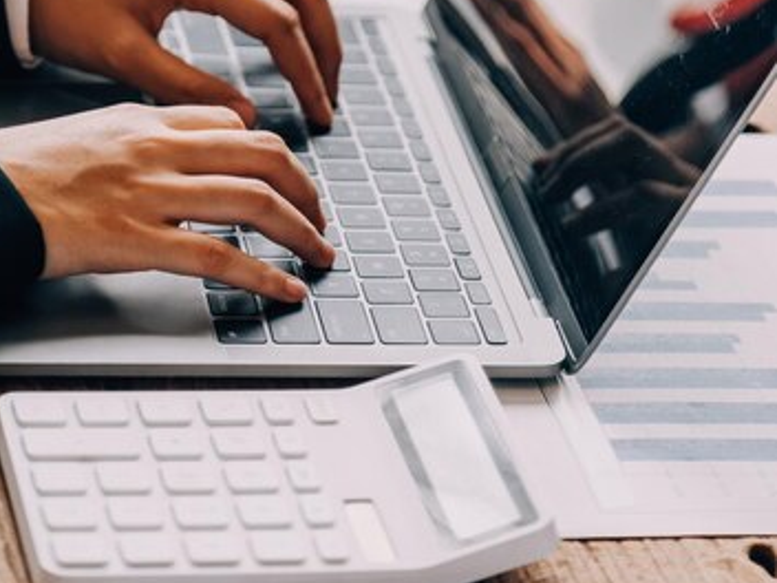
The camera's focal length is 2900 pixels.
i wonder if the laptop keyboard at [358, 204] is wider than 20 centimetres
No.
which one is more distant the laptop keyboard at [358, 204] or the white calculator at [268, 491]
laptop keyboard
